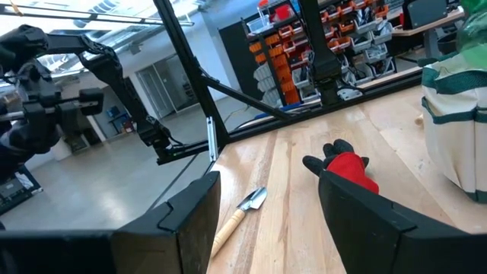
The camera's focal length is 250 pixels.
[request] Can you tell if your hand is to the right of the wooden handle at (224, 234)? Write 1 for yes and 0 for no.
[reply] 1
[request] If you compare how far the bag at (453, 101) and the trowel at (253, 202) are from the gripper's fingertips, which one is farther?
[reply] trowel
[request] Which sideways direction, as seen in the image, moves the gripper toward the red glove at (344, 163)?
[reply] right
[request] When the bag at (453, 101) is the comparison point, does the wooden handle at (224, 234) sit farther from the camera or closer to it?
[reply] farther
